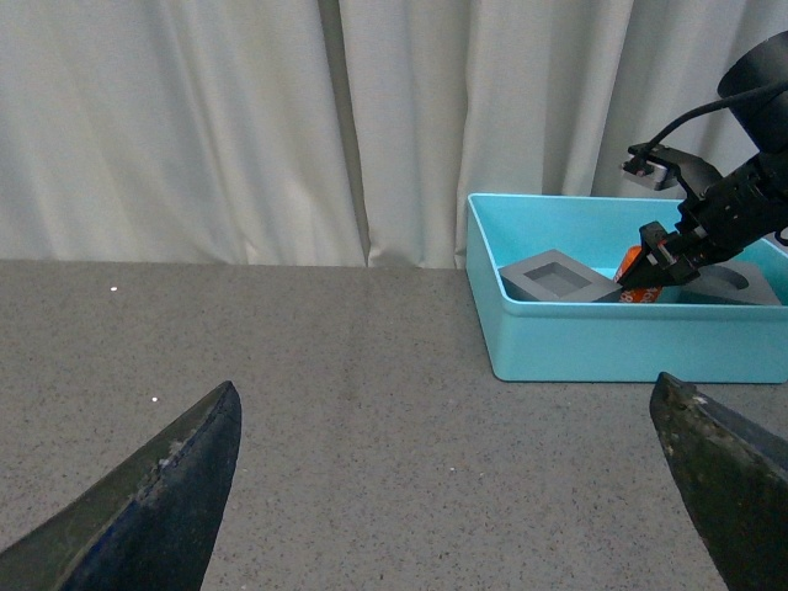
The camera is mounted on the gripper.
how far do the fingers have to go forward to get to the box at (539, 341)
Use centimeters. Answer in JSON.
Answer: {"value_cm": 28.9}
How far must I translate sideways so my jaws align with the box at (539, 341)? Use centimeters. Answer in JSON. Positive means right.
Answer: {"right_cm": 12.3}
